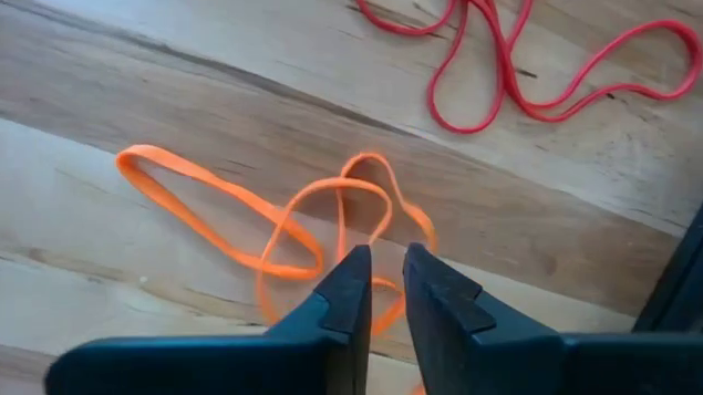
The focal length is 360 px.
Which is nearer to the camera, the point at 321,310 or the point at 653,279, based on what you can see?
the point at 321,310

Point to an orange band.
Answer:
(274,226)

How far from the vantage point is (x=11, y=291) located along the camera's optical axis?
137mm

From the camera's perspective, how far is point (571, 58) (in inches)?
5.46

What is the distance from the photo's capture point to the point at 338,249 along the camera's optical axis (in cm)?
14.7

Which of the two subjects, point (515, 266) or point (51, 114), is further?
point (515, 266)

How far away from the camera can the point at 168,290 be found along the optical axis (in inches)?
5.67

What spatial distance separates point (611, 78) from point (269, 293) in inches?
6.49

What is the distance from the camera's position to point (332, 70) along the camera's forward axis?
0.429 ft

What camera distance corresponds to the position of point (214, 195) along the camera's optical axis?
0.447 feet

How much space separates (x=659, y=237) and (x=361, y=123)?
0.149m

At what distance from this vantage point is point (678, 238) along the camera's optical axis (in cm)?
16.4

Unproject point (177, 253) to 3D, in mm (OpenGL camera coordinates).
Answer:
(-68, -22, -141)

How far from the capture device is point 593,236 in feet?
0.522

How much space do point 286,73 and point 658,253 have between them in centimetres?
18.6

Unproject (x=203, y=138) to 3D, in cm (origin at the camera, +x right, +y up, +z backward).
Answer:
(-5.4, 2.1, -13.2)

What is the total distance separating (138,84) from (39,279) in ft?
0.277

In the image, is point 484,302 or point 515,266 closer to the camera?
point 484,302
